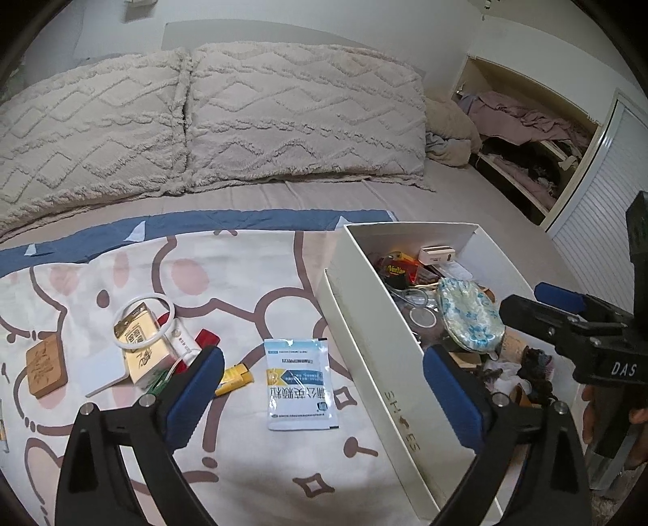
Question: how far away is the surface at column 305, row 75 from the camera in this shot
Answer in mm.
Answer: 441 millimeters.

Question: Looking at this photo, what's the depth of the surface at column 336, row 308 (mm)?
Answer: 261 millimeters.

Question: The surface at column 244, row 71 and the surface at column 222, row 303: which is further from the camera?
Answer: The surface at column 244, row 71.

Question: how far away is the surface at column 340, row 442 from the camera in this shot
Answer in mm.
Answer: 202 millimeters.

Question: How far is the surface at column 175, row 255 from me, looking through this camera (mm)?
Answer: 260 millimeters.

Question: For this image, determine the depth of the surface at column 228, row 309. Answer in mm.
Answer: 264 millimeters.

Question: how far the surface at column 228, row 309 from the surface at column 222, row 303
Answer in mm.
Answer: 10 millimeters.

